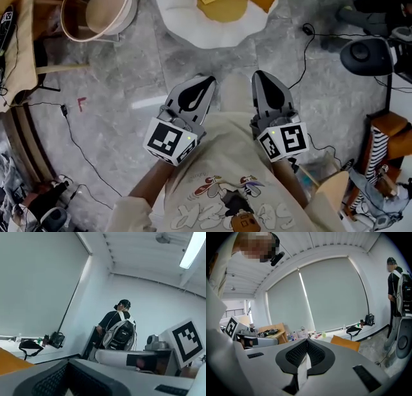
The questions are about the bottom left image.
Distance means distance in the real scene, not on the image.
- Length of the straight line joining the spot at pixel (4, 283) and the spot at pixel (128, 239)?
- 2421 mm
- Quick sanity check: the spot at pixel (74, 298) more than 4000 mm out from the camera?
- nope
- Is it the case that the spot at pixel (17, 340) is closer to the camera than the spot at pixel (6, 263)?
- nope
